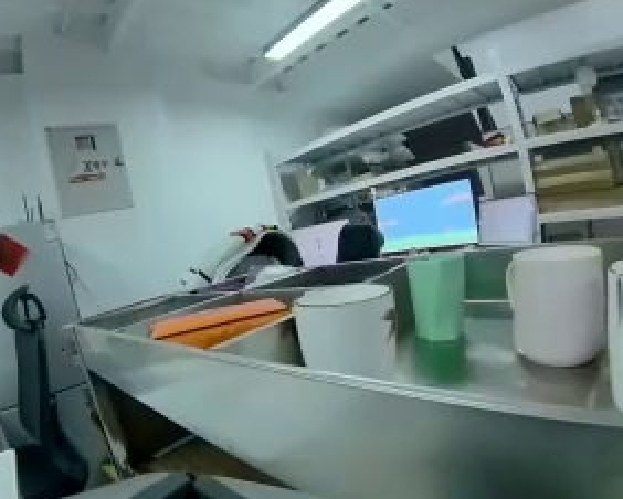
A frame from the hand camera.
Question: Given the surface at [445, 422] and the surface at [7, 250], return the one closer to the camera.
[A] the surface at [7, 250]
[B] the surface at [445, 422]
Answer: [B]

Question: Compared to the surface at [34, 210], how much farther from the lens is the surface at [403, 45]?
[A] 6.90 meters
[B] 2.28 meters
[C] 1.31 meters
[D] 3.97 meters
Answer: [C]

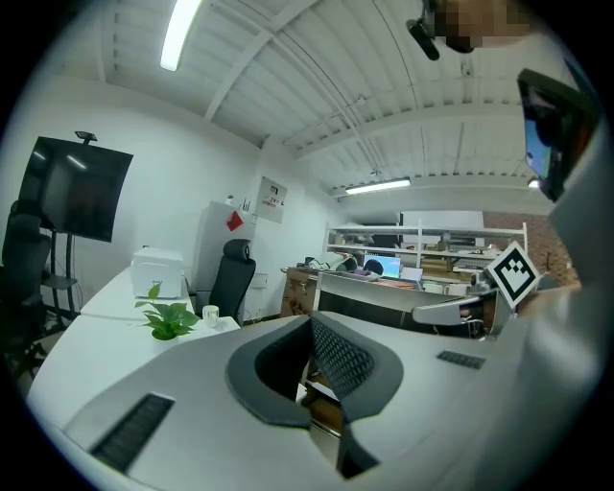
Question: Given the surface at [311, 244] and the surface at [241, 196], return the one closer to the camera.
[A] the surface at [311, 244]
[B] the surface at [241, 196]
Answer: [B]

Question: Compared to the surface at [214, 201], how much farther from the lens is the surface at [387, 250]?
[A] 2.55 meters
[B] 0.39 meters
[C] 0.73 meters
[D] 1.36 meters
Answer: [D]

